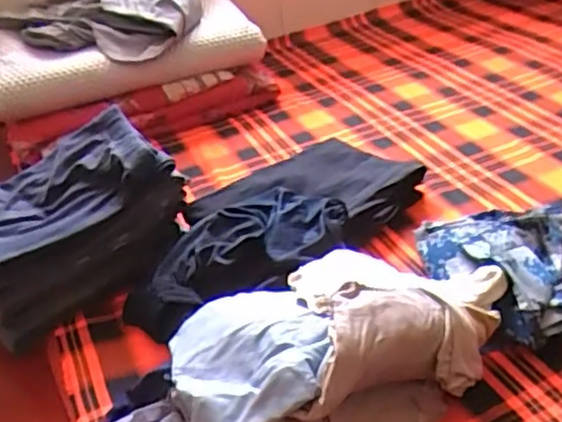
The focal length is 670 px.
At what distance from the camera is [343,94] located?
4.843 ft

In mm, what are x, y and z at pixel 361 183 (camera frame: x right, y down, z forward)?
(134, -46, 1097)

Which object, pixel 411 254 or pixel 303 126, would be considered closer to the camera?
pixel 411 254

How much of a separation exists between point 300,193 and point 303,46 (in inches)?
30.76

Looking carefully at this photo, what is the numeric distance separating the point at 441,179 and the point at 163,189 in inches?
19.32

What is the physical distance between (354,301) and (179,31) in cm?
90.6

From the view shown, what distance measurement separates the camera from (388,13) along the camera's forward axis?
1.944 meters

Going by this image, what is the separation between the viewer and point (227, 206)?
105.2cm

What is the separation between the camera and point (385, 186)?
109.5 cm

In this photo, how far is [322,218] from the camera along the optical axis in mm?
1010

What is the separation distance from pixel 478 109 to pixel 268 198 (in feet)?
1.769

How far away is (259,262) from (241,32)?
2.378 ft

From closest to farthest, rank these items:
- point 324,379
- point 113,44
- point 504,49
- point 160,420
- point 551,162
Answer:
point 324,379, point 160,420, point 551,162, point 113,44, point 504,49

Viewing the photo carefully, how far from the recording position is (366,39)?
1.768 meters

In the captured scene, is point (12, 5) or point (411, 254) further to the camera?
point (12, 5)

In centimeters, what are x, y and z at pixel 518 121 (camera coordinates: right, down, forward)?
(46.0, -17.3, 127.1)

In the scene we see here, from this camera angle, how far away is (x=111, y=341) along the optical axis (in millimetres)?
912

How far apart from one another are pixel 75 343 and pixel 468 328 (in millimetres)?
516

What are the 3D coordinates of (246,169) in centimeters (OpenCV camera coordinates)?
(-6.2, -7.6, 123.2)

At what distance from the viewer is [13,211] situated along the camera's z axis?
996mm

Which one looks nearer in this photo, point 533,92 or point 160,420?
point 160,420

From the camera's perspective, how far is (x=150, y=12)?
1.382 meters

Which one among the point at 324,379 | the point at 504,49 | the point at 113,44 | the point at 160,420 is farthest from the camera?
the point at 504,49
